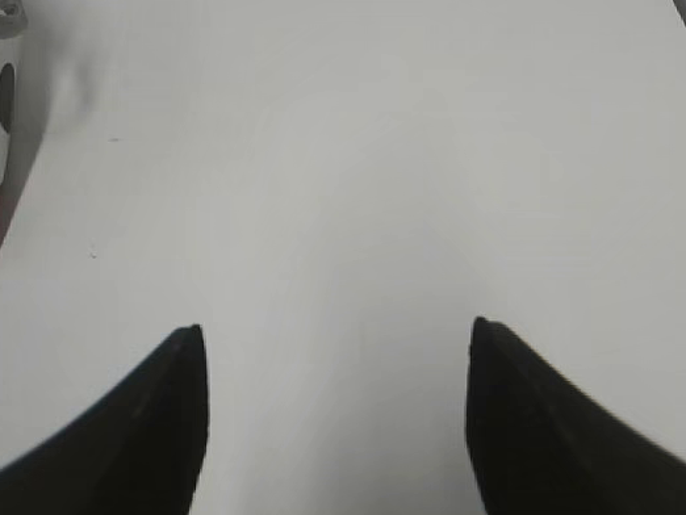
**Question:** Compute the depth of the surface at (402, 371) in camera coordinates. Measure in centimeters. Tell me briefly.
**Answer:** 36 cm, roughly.

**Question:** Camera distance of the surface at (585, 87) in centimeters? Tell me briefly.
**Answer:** Close to 47 cm.

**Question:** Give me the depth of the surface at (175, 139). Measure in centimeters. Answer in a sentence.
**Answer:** Its depth is about 45 cm.

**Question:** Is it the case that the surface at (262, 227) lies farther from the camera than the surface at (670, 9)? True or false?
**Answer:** False.

